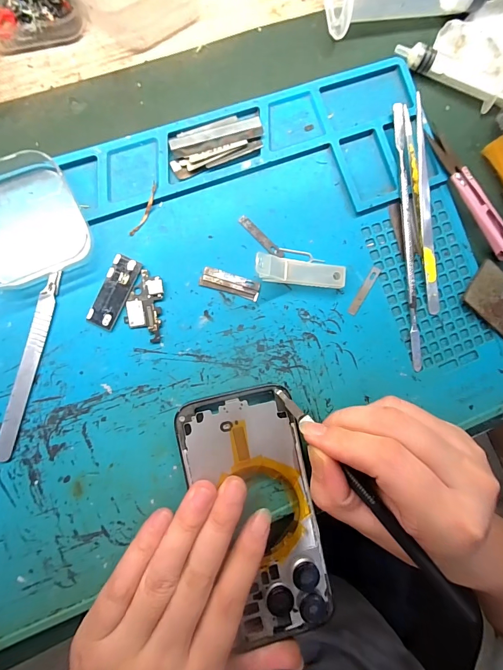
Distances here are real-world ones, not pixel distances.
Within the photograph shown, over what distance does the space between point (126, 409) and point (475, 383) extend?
22.8 cm

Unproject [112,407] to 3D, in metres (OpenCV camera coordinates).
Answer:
(-0.082, 0.043, 0.200)

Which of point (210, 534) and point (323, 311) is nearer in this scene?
point (210, 534)

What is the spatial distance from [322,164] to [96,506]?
0.826 feet

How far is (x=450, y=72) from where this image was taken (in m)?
0.226

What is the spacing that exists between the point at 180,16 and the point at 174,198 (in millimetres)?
117

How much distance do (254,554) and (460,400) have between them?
16.3 centimetres

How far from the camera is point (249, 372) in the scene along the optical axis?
0.211 m

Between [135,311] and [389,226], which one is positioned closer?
[135,311]

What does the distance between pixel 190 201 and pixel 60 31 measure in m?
0.122

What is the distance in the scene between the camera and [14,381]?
19.2 cm

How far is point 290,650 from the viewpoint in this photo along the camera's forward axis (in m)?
0.198

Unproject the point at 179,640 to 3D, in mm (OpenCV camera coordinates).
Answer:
(-37, 157, 174)

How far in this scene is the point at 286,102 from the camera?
0.704ft

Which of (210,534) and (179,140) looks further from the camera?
(179,140)

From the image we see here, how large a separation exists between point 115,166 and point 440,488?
242 mm

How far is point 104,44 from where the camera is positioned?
208 mm

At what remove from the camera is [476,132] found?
0.777ft

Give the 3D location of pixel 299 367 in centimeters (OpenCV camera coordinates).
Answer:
(3.1, 2.1, 21.5)

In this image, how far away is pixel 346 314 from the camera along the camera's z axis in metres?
0.220

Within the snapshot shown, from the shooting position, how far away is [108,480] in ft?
0.652
